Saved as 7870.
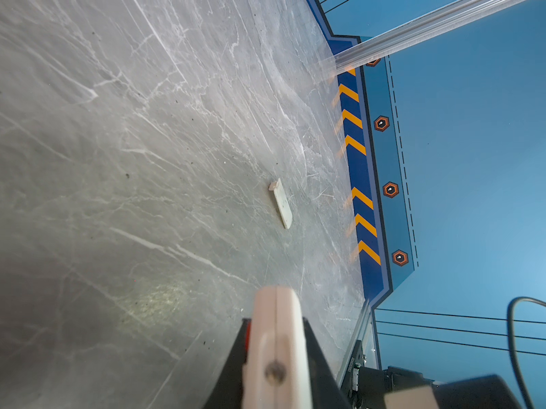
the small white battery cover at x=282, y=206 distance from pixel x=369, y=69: 67.6 cm.
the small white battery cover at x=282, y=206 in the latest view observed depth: 27.3 cm.
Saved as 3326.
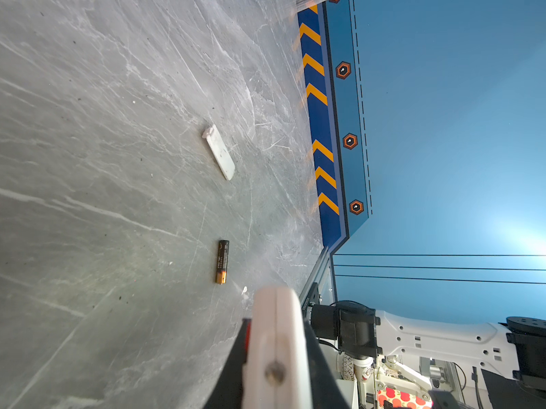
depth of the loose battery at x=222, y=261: 25.1 cm.
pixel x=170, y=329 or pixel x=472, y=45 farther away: Pixel x=472, y=45.
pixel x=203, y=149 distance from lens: 24.3 cm.
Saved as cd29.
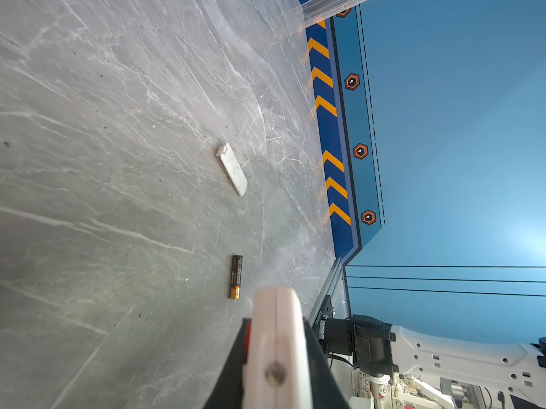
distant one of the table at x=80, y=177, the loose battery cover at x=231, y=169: The loose battery cover.
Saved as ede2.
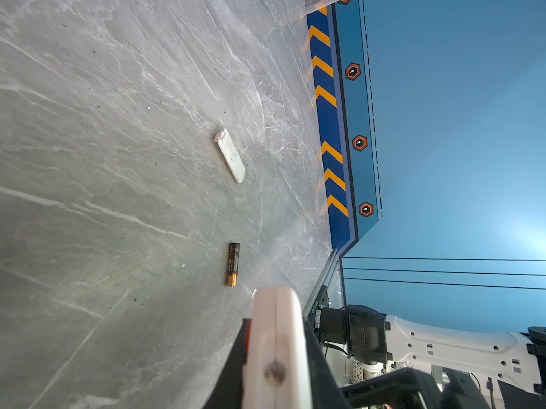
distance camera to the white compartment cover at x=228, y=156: 25.4 cm.
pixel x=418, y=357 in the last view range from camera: 39.2 cm.
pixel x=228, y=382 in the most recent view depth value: 6.6 cm.
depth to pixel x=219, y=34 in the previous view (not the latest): 27.5 cm.
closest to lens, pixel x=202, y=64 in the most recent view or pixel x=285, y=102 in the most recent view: Pixel x=202, y=64 in the most recent view.
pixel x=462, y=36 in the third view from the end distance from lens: 56.2 cm.
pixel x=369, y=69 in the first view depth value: 72.3 cm.
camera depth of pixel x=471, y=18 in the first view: 59.1 cm.
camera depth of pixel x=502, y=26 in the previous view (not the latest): 53.1 cm.
